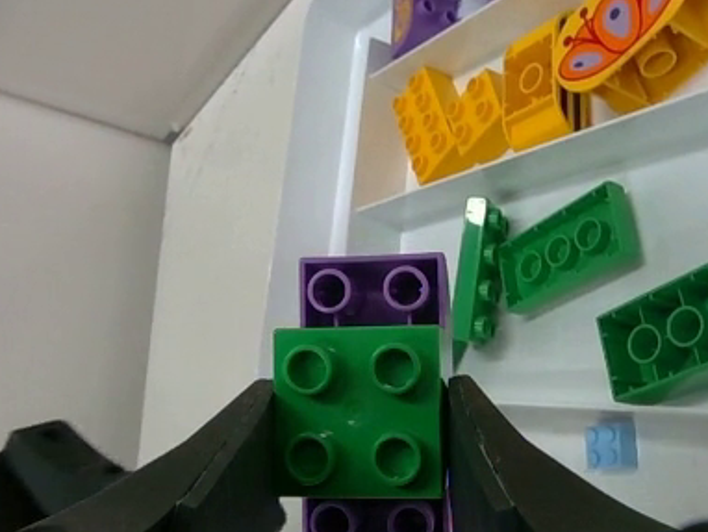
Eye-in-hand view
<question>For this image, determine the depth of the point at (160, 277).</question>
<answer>85.9 cm</answer>
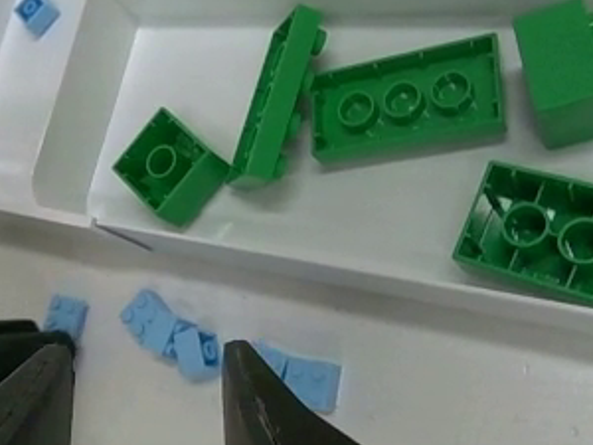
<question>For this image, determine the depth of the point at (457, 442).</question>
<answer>24.9 cm</answer>
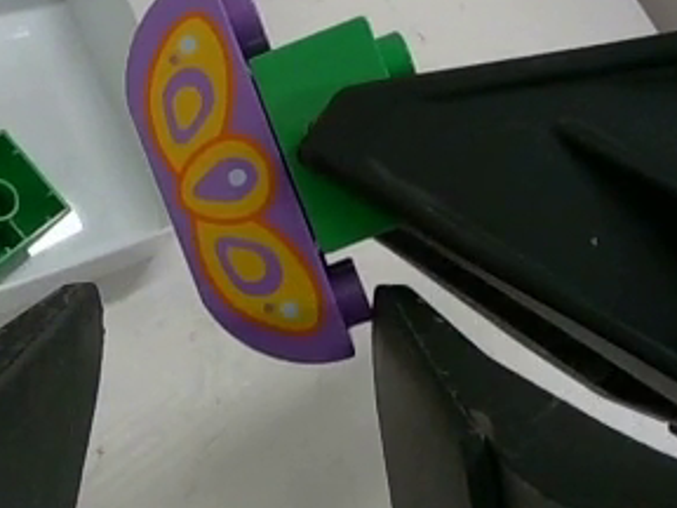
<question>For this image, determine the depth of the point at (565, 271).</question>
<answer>13.5 cm</answer>
